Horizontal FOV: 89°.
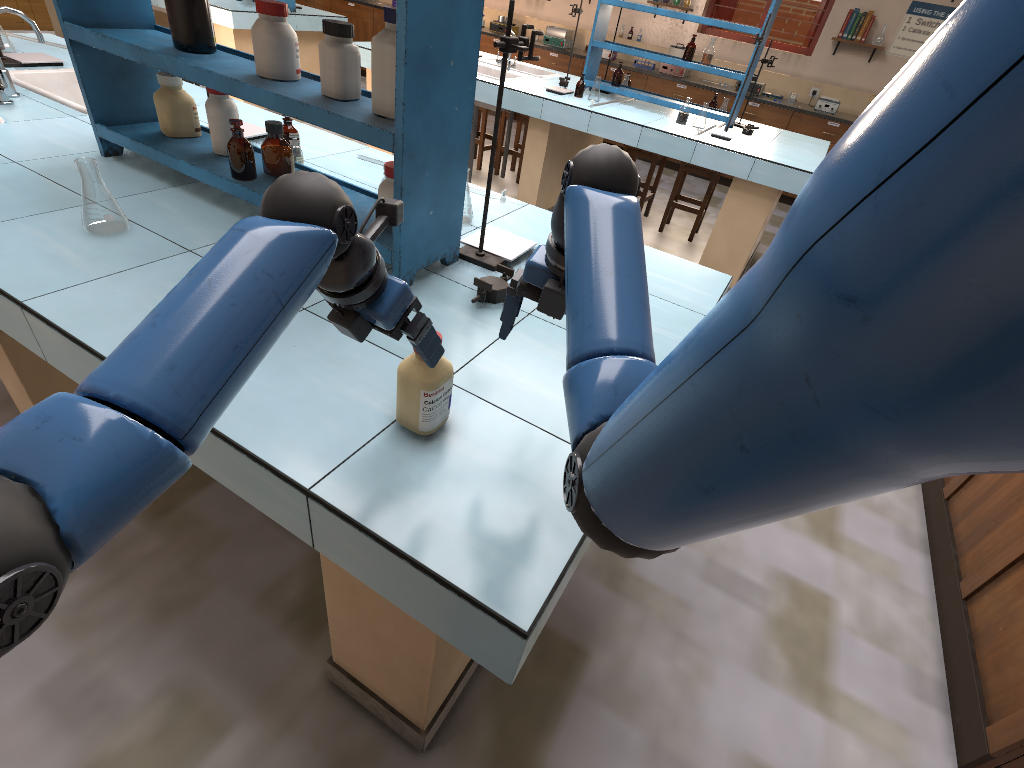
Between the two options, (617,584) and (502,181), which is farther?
(502,181)

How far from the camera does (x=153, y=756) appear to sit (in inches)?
43.60

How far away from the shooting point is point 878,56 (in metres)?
5.000

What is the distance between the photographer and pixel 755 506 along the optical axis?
0.676 ft

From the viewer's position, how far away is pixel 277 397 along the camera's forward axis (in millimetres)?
789

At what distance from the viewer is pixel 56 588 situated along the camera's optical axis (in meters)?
0.253

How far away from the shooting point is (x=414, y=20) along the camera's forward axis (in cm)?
81.5

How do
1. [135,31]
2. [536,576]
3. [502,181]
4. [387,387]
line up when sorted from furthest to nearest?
[502,181] > [135,31] > [387,387] > [536,576]

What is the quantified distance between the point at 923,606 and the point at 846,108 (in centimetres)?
535.9

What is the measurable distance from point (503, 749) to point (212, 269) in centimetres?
128.7

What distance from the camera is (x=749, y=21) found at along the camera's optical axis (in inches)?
376.11

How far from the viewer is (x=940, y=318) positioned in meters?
0.105

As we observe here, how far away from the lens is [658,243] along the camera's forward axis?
156.15 inches

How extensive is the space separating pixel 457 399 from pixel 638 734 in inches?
40.68

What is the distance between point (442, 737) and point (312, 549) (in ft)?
2.080

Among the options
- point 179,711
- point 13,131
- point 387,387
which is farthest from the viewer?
point 13,131

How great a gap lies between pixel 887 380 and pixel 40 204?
1574 mm

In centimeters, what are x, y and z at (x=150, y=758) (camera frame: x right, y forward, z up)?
(-77.0, 110.4, -79.7)

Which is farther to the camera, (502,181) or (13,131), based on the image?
(502,181)

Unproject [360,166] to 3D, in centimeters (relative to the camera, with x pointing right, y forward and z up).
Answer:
(-48.9, 167.4, 70.2)

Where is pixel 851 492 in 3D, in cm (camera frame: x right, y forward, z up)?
(11.3, 17.2, -3.6)

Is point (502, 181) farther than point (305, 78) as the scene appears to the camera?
Yes

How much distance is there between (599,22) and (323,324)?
3428 millimetres
